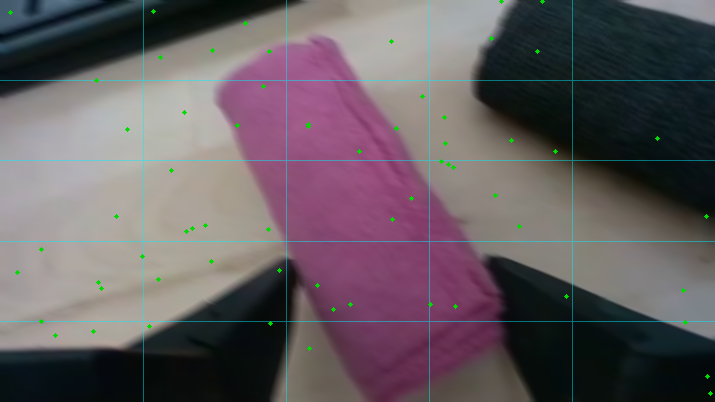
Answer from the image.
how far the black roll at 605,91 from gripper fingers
78 millimeters

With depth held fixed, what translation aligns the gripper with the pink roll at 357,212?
left: 11 millimeters and up: 23 millimeters

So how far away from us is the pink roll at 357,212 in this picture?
90 millimeters

